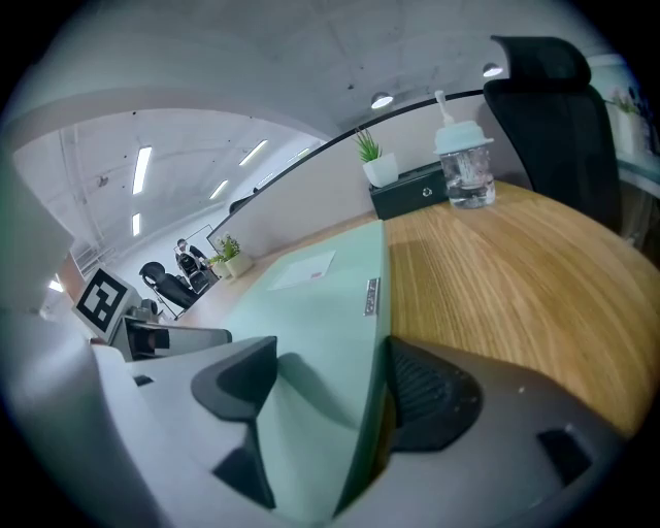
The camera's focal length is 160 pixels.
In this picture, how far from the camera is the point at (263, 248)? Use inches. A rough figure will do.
27 inches.

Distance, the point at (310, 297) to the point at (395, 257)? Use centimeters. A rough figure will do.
15 centimeters.

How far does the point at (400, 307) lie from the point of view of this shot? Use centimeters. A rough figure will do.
14 centimeters.

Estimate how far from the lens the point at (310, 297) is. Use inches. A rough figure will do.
5 inches.

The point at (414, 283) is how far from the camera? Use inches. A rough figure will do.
6 inches.

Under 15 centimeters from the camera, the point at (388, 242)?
No.

